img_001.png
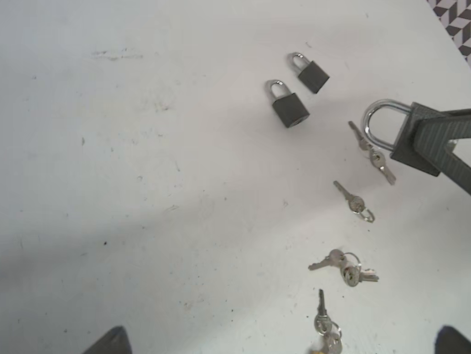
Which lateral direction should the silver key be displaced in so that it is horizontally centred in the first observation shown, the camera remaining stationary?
Left
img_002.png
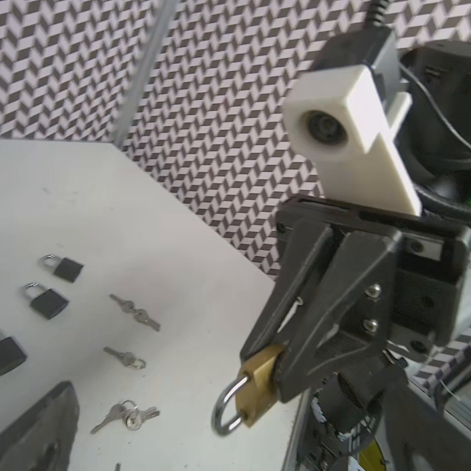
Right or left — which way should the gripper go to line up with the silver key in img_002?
Left
